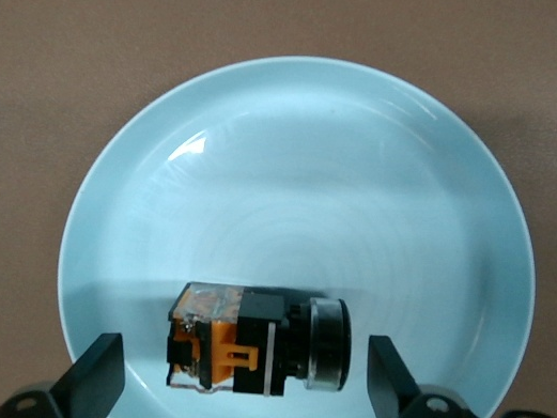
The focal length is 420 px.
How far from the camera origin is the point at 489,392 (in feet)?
0.553

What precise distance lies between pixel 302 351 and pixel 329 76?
0.335 ft

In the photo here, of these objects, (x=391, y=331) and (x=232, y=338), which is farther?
(x=391, y=331)

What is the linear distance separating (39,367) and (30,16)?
154 mm

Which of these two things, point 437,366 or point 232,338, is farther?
point 437,366

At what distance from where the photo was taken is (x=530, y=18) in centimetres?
16.3

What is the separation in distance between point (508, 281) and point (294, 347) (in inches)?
3.49

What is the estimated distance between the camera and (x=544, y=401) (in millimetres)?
189

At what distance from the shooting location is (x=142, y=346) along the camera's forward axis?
0.180m

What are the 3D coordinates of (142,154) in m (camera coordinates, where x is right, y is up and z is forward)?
(-0.053, 0.021, 0.162)

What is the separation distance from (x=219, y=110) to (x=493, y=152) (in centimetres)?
11.4

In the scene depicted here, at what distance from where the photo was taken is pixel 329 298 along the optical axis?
0.178 metres

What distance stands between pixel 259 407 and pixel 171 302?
0.204ft

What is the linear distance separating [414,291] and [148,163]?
12.2cm

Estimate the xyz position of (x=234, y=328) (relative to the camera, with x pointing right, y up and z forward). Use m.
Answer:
(-0.016, -0.043, 0.149)

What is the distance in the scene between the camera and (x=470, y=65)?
0.166m

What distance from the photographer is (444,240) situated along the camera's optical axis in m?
0.170

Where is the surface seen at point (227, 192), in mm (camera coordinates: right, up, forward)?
(-21, 7, 170)

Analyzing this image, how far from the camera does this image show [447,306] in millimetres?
176

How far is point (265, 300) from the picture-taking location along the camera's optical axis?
0.162 metres
